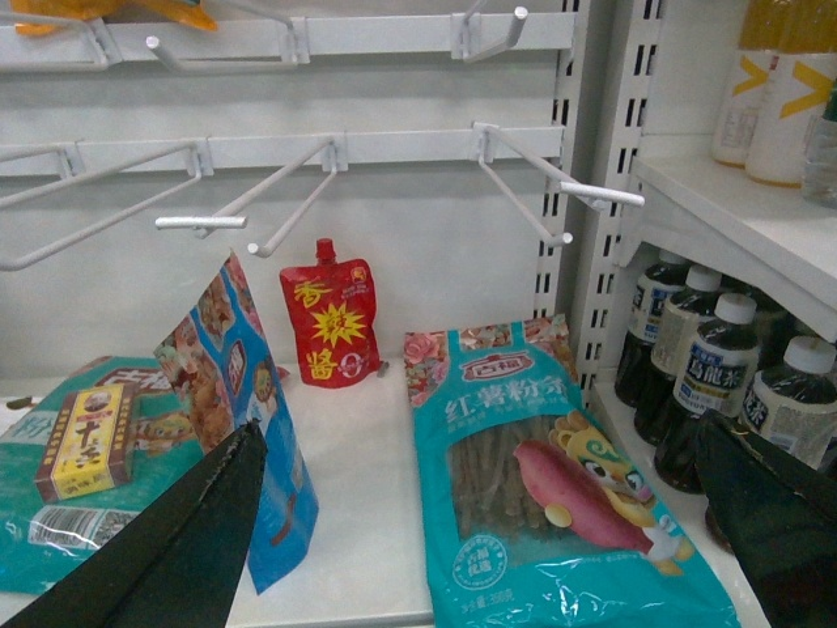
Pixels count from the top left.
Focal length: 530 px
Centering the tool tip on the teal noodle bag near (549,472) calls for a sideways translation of 0.092 m to the right.
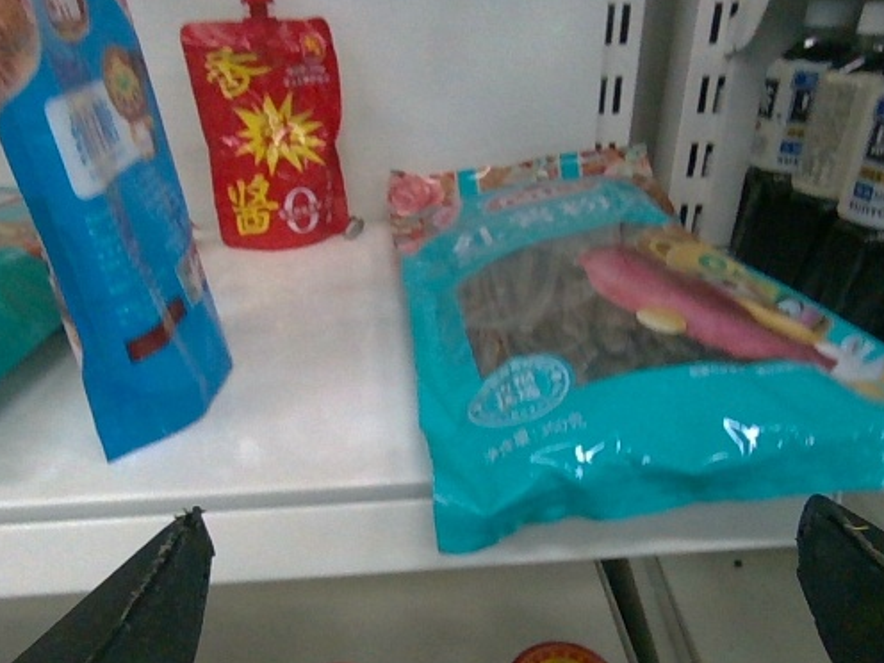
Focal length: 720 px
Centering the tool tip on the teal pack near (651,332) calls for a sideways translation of 0.081 m to the right.
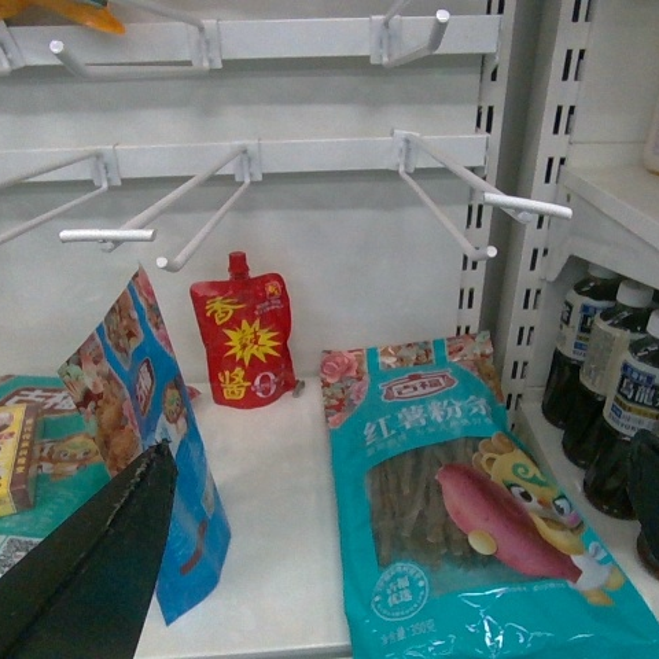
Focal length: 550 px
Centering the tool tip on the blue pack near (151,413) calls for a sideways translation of 0.136 m to the left.
